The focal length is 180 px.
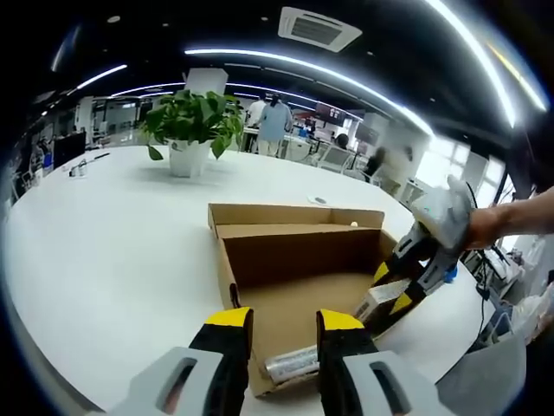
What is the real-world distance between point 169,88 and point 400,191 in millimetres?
6984

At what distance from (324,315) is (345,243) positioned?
0.21 m

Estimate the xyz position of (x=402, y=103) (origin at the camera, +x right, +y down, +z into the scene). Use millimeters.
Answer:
(2896, -3011, 3046)

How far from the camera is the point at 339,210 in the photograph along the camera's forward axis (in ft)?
1.39

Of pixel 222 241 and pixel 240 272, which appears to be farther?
pixel 240 272

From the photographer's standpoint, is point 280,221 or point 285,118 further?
point 285,118

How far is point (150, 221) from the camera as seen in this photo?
305mm

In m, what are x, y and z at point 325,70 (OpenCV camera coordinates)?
(0.872, -3.354, 2.820)

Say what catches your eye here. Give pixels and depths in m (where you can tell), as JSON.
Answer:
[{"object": "open brown cardboard shoe box", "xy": [294, 256], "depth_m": 0.256}, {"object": "table", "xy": [112, 243]}, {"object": "silver-white tube", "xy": [292, 364], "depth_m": 0.142}, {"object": "potted plant", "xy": [192, 121], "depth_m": 0.390}, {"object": "long white printed carton", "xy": [377, 300], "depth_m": 0.196}]

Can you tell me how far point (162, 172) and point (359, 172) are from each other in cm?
294.7

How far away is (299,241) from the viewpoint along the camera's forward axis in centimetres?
24.5

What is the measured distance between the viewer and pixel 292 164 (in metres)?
1.00

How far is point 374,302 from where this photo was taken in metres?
0.20

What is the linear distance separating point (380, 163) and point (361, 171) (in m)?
0.39

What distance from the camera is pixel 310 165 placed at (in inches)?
116.70

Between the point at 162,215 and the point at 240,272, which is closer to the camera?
the point at 240,272

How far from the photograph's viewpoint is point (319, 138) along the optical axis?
2.98 metres

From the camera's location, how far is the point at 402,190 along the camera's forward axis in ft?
10.74
